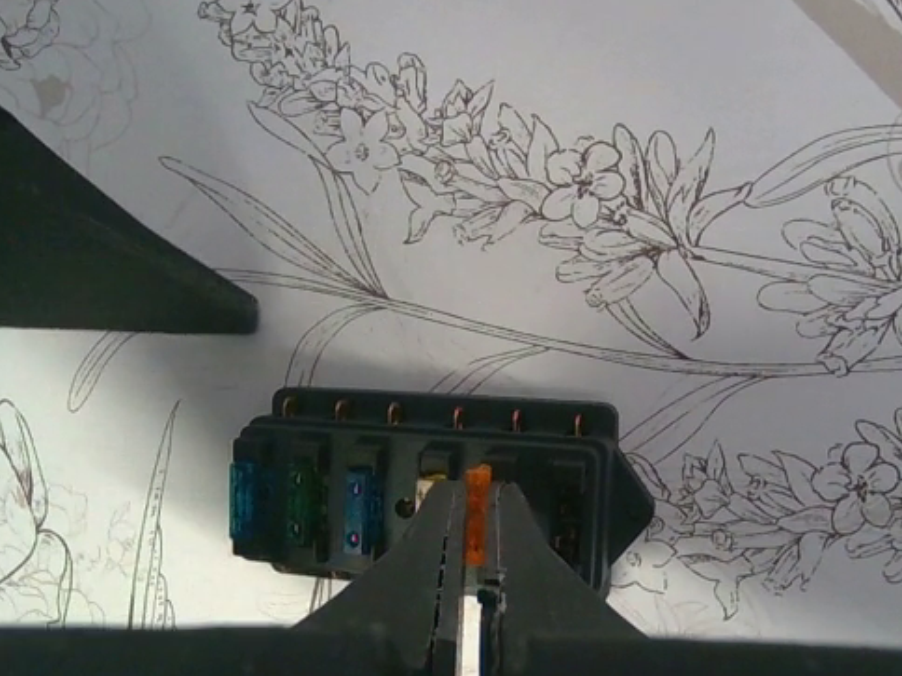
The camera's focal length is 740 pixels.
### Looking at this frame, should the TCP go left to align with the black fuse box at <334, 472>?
yes

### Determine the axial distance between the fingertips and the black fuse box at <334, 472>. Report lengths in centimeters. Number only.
2.1

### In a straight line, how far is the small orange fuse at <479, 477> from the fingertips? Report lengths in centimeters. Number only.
0.9

